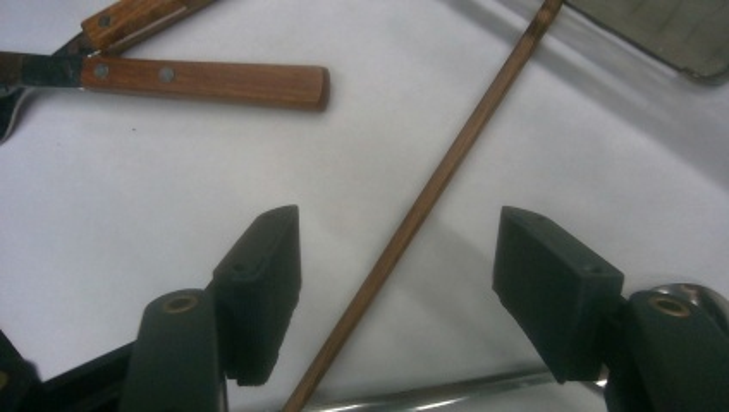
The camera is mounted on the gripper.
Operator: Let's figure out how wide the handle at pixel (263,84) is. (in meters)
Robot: approx. 0.014 m
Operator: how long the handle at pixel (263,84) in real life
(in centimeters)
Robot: approx. 9.8 cm
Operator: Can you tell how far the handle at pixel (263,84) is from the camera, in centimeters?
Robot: approx. 13.8 cm
